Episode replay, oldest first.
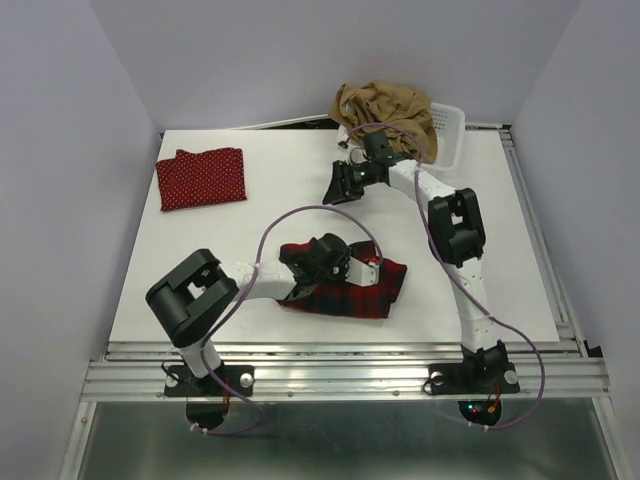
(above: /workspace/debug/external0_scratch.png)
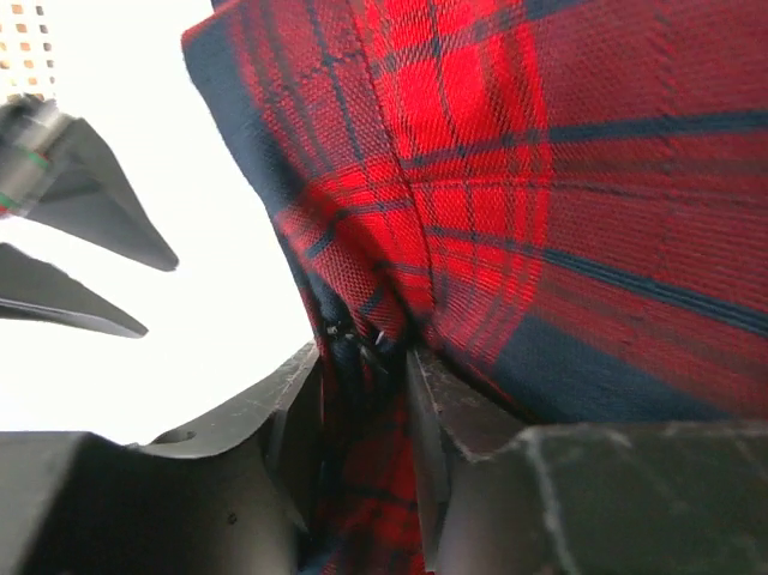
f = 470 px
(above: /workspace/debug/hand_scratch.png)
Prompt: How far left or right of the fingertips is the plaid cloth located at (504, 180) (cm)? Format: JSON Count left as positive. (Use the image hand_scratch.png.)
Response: {"left_cm": -2.9}

